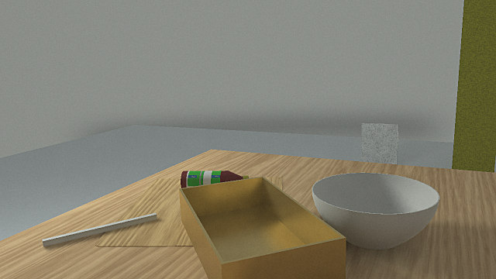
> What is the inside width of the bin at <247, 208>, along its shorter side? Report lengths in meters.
0.189
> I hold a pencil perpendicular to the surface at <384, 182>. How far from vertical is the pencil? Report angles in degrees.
76
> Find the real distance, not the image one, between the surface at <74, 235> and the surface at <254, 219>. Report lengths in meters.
0.373
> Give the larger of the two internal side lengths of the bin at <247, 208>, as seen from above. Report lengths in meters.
0.335
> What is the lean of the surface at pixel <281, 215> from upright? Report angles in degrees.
0
